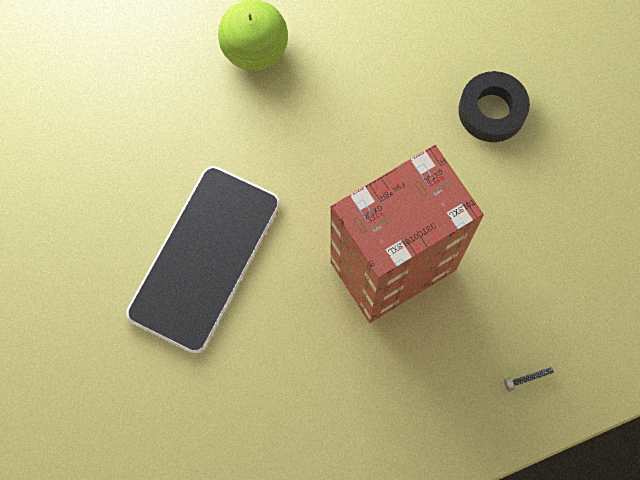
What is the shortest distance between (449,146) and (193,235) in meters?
0.24

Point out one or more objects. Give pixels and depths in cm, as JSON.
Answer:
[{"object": "box", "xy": [402, 232], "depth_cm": 70.5}]

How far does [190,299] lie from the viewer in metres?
0.85

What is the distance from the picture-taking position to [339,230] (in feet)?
2.41

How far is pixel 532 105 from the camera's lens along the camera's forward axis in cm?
90.8

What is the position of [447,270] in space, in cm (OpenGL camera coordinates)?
(10.8, -2.6, -83.8)

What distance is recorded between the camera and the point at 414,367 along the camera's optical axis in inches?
33.19

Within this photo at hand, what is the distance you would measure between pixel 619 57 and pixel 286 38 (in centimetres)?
31.1

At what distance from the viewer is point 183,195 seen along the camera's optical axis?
88.8 centimetres

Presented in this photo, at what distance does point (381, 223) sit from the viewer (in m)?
0.71

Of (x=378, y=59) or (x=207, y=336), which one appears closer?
(x=207, y=336)

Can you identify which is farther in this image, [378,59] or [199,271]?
[378,59]

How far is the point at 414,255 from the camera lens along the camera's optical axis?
2.298 feet

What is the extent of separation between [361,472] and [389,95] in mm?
341

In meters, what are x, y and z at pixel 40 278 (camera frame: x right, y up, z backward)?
(-0.246, -0.034, -0.868)

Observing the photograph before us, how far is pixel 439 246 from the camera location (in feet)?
2.36

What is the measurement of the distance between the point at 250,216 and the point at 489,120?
230 mm

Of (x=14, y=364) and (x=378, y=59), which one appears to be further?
(x=378, y=59)
